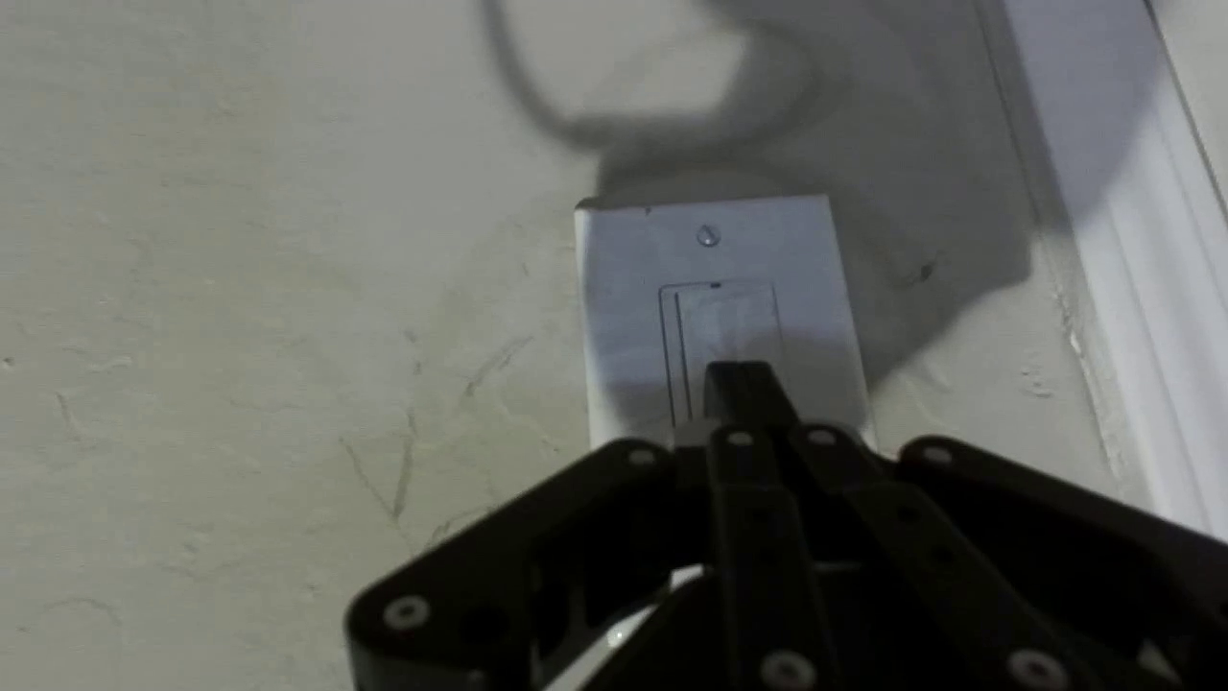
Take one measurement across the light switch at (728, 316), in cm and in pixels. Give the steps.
Real size ≈ 7.9 cm
Opposite edges: (584, 326), (851, 309)
Apparent size = √((851 - 584)² + (326 - 309)²) = 268 px
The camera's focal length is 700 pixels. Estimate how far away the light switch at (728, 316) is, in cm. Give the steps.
Distance = focal length × real size / apparent size = 700 × 7.9 / 268 = 20.6 cm
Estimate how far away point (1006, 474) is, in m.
0.115
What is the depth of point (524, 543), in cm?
9.8
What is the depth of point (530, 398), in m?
0.200
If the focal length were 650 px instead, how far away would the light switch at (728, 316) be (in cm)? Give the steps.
Distance = focal length × real size / apparent size = 650 × 7.9 / 268 = 19.2 cm
